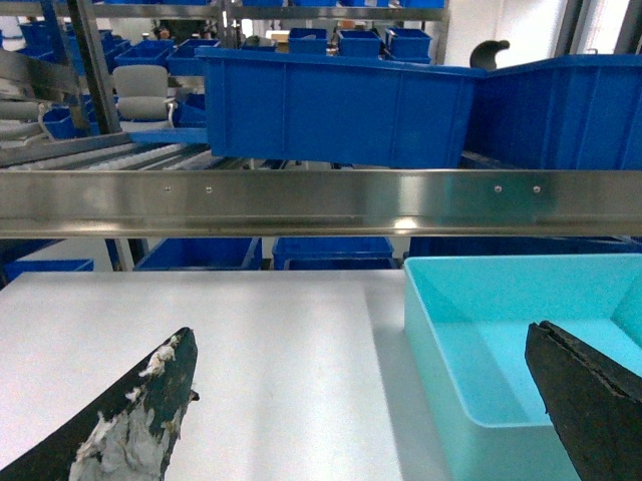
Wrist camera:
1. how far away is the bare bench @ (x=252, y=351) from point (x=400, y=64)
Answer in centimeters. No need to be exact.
It comes to 47 cm.
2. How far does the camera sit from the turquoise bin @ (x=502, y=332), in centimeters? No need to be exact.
It's 52 cm away.
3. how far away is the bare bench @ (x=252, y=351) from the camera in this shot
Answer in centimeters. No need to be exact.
Somewhere near 50 cm.
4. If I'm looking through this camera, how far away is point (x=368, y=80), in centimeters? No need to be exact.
Roughly 64 cm.
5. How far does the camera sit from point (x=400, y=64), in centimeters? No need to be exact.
It's 62 cm away.
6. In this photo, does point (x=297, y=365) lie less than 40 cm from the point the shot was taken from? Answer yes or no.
no
